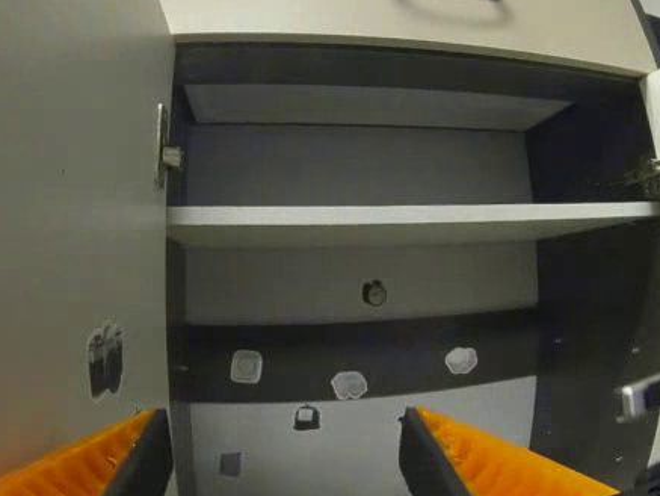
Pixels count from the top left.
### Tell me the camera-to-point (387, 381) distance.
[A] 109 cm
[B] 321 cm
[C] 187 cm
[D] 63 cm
[D] 63 cm

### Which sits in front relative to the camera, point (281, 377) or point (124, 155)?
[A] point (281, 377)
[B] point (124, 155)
[B] point (124, 155)

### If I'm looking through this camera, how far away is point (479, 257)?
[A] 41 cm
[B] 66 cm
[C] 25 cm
[B] 66 cm

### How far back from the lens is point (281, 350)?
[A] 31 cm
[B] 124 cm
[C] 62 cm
[C] 62 cm

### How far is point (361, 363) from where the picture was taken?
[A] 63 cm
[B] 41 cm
[A] 63 cm

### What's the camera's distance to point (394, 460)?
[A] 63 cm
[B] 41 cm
[A] 63 cm

